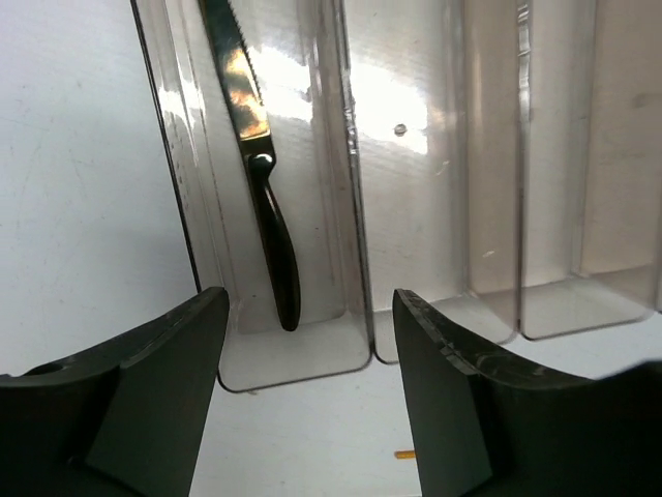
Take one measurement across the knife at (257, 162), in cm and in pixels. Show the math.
True size: about 1.8 cm
Opposite edges: (244, 166), (276, 158)
Apparent size = sqrt((276 - 244)^2 + (166 - 158)^2) = 33 px
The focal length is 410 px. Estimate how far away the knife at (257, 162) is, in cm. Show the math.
Distance = focal length * true size / apparent size = 410 * 1.8 / 33 = 22.4 cm
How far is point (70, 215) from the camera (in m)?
0.23
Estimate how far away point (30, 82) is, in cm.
20.4
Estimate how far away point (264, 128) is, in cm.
22.1
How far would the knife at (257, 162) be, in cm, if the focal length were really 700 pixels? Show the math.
Distance = focal length * true size / apparent size = 700 * 1.8 / 33 = 38.2 cm
